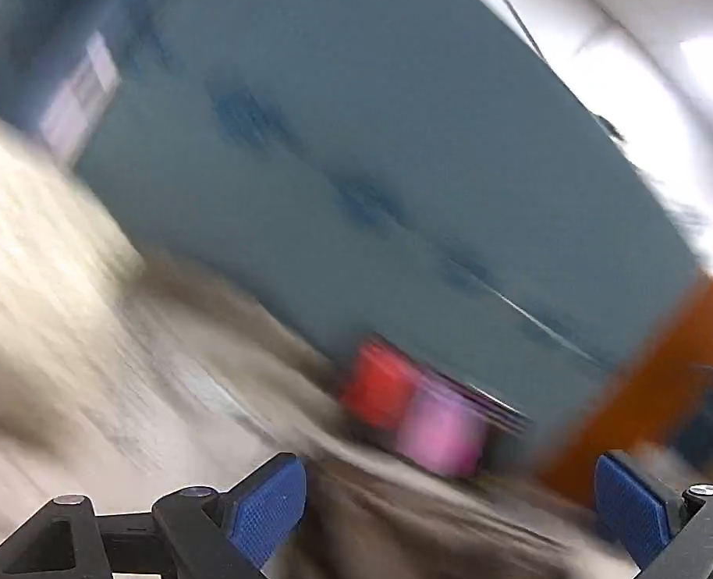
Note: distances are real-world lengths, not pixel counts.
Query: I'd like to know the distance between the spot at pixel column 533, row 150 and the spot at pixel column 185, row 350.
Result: ~0.243 metres
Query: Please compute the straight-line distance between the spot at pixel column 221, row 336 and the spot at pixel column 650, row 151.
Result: approx 4.396 metres
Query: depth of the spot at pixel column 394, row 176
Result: Somewhere near 0.340 metres.
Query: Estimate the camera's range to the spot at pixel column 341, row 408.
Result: Maybe 0.381 metres.
